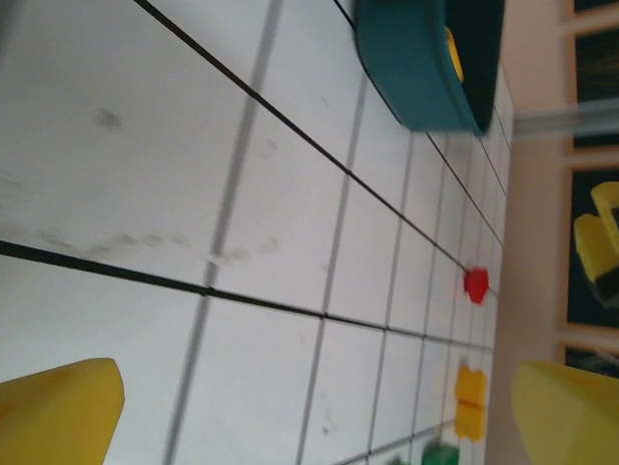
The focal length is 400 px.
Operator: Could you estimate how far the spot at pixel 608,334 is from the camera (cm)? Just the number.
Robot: 67.4
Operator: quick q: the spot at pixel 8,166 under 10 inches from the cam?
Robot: yep
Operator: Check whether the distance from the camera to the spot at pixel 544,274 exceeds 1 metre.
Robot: nope
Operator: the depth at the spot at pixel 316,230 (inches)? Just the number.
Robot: 9.7
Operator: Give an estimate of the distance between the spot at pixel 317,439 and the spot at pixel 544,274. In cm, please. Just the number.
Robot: 66.9
